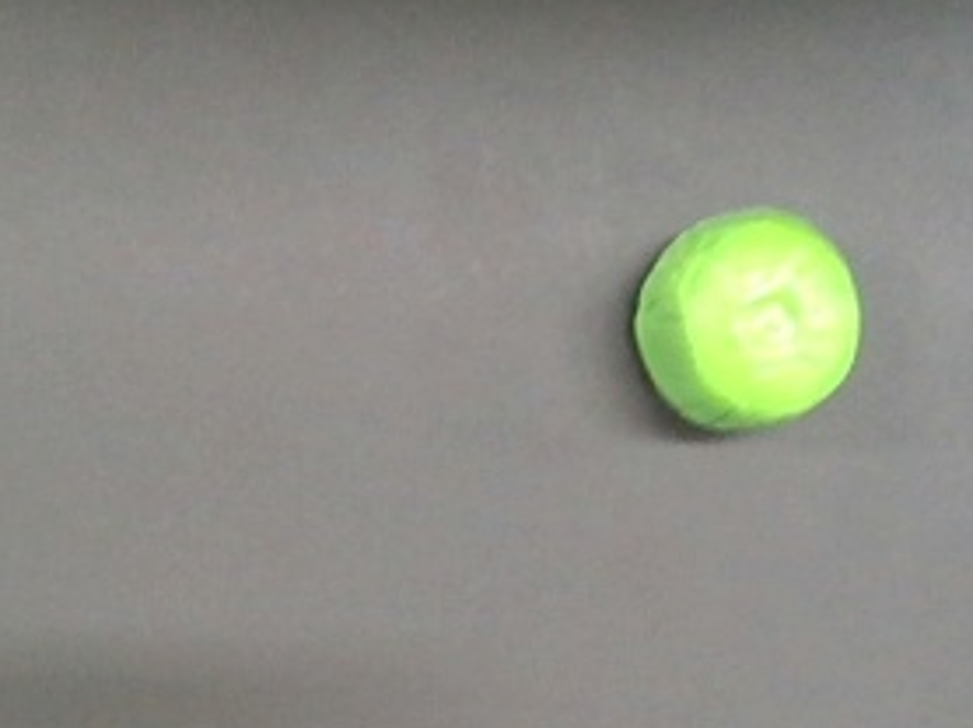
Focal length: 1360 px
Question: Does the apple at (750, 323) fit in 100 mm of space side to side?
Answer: yes

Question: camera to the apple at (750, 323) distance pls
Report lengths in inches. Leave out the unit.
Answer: 16.9

